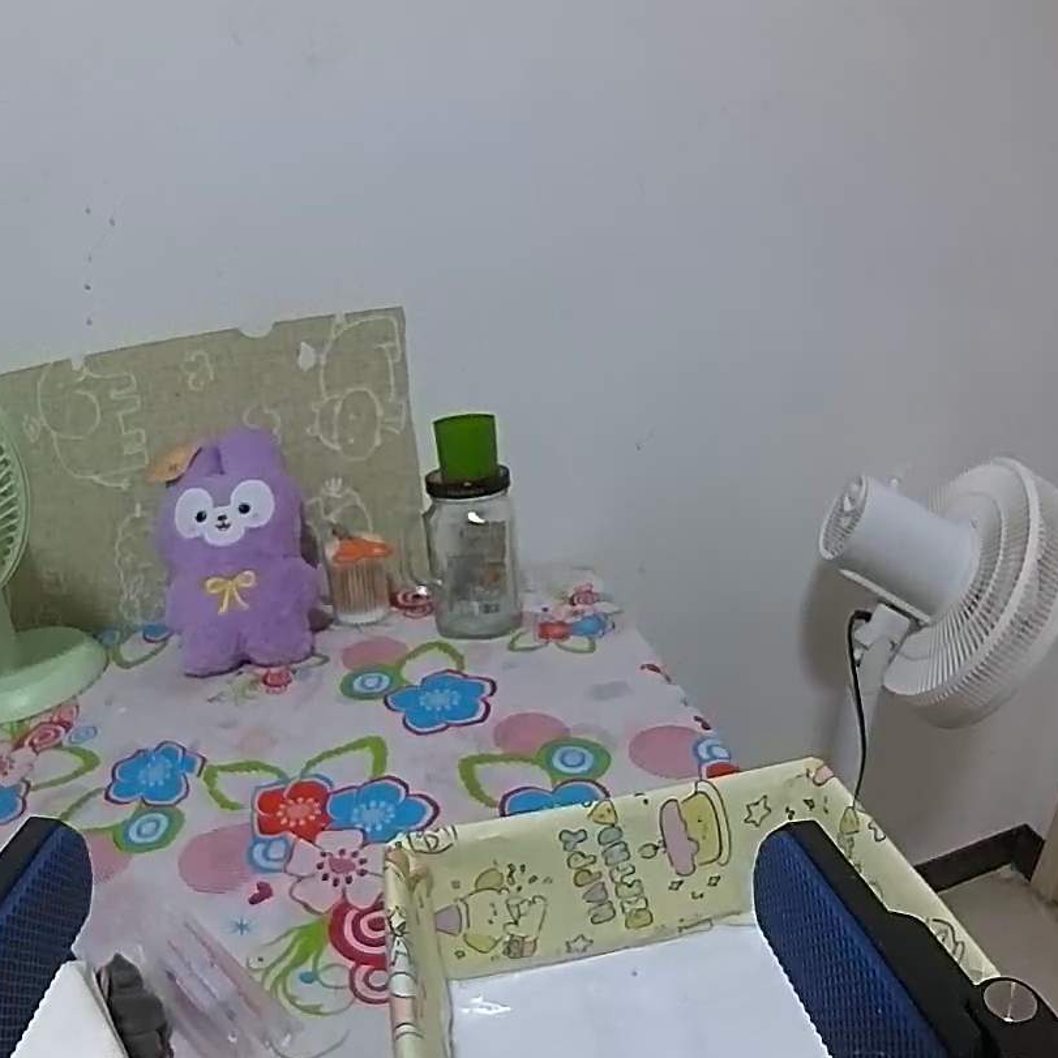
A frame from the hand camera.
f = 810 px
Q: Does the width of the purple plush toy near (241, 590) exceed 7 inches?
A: No.
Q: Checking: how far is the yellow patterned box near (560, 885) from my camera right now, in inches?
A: Depth: 12.6 inches.
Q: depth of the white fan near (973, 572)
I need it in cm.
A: Somewhere near 65.6 centimetres.
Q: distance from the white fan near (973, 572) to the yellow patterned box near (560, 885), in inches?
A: Roughly 23.9 inches in a straight line.
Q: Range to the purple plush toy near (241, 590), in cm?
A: The purple plush toy near (241, 590) sits about 67.1 centimetres away.
